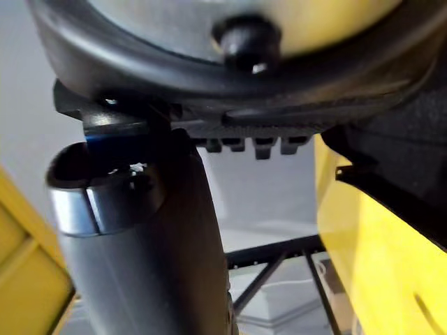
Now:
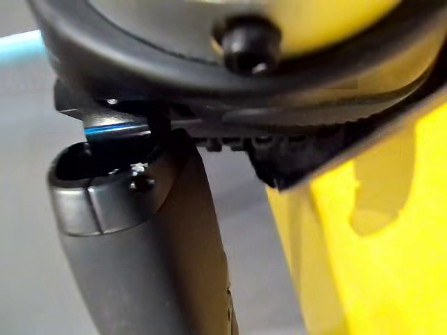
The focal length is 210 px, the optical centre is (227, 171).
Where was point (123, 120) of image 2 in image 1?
moved
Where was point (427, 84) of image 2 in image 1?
on the gripper
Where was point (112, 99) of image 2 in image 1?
on the gripper
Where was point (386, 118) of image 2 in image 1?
on the gripper
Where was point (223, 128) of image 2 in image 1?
on the gripper
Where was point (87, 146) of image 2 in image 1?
on the gripper
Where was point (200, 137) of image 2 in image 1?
on the gripper
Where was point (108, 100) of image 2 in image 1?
on the gripper
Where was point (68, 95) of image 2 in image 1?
on the gripper
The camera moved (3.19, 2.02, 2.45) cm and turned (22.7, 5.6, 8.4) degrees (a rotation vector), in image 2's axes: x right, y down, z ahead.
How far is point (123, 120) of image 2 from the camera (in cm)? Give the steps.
Match in image 1: it moved, so can't triangulate
Depth ≈ 5.8 cm
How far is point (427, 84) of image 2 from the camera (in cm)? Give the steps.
Match in image 1: it moves with the camera, so can't triangulate
Depth ≈ 6.7 cm
